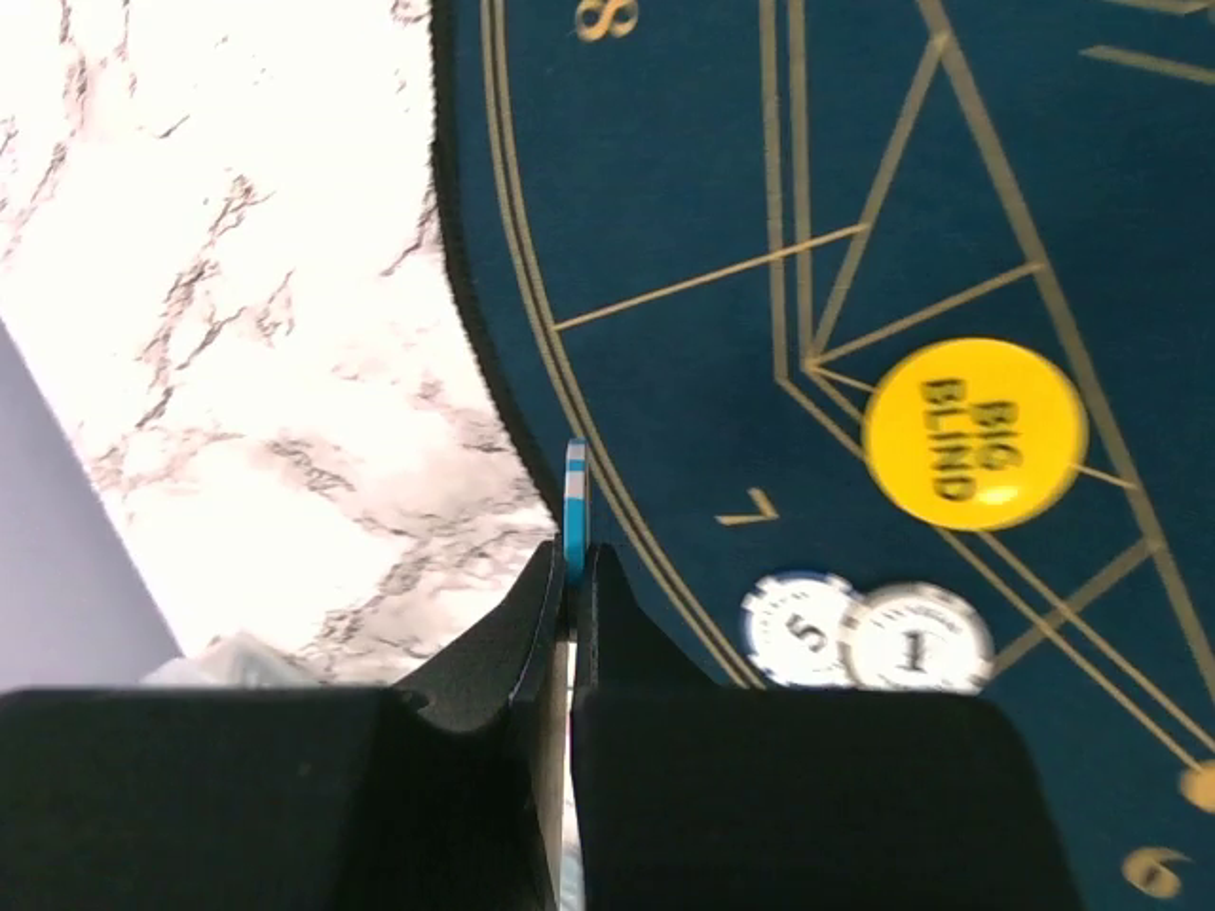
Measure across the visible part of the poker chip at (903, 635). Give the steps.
Real span ≈ 3.9 cm
Edge pixels: (841, 633), (989, 640)
Apparent span = √((989 - 841)² + (640 - 633)²) = 148 px
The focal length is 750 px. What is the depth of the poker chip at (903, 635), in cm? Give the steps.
Distance = focal length × real span / apparent span = 750 × 3.9 / 148 = 19.8 cm
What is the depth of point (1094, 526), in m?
0.189
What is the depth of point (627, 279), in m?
0.216
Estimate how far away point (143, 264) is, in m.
0.293
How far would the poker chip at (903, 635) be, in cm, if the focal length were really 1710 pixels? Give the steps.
Distance = focal length × real span / apparent span = 1710 × 3.9 / 148 = 45.1 cm
